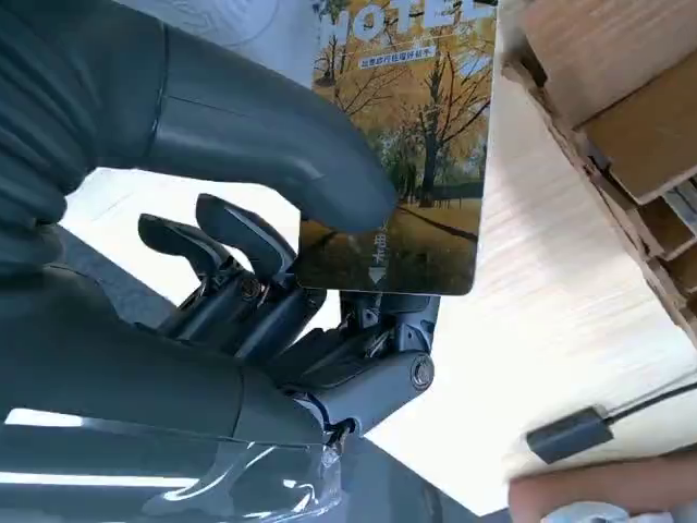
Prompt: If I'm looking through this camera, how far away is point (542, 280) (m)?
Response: 0.295

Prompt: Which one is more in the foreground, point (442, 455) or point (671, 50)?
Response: point (671, 50)

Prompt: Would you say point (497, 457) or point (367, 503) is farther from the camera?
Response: point (367, 503)

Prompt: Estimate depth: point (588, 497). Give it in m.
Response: 0.478

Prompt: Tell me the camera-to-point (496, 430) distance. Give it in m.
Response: 0.426

